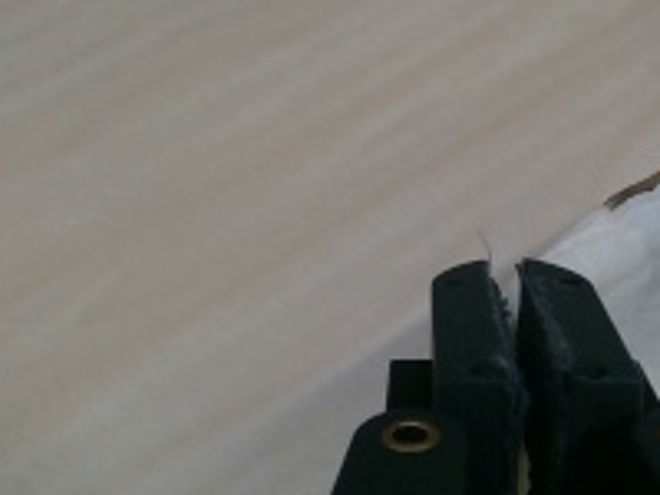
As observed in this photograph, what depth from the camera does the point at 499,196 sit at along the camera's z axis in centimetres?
21.9

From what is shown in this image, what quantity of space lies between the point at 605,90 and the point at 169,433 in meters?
0.175

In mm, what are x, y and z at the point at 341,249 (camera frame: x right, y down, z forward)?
(4, 1, 218)

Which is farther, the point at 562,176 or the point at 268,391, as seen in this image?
the point at 562,176

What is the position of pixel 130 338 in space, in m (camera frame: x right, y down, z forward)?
(-0.055, 0.026, 0.212)

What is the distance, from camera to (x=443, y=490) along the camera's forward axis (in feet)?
0.209

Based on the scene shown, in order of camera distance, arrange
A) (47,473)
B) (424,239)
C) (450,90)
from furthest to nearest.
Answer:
(450,90), (424,239), (47,473)

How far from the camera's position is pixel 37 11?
30.3cm

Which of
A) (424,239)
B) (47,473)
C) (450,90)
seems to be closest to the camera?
(47,473)

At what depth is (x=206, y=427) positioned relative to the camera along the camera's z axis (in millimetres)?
193

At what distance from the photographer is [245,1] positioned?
0.951ft

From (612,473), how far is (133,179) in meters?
0.202

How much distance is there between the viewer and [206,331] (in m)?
0.209

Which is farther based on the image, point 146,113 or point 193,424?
point 146,113

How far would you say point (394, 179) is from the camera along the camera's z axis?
0.229m

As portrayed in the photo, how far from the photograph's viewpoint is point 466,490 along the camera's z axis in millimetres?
65

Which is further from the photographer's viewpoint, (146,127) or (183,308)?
(146,127)

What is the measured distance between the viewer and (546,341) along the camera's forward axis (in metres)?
0.082

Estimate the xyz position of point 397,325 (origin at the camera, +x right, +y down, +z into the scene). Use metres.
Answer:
(0.019, 0.022, 0.200)

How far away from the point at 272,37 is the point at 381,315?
0.126m

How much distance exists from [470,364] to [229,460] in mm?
122

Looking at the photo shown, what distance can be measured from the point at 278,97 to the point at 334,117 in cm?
2.3

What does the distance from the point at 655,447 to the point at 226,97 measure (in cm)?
21.9
